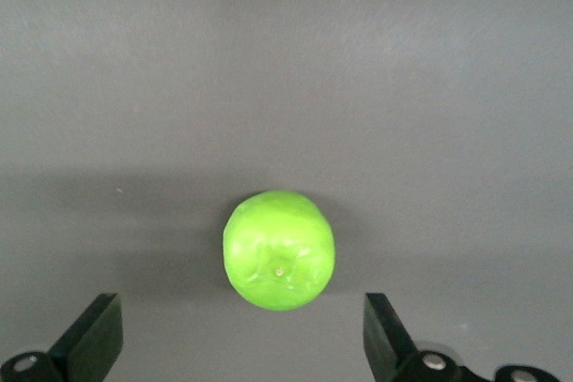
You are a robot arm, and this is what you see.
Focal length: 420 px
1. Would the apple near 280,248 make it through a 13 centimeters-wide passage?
yes
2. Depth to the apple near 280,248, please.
256 millimeters
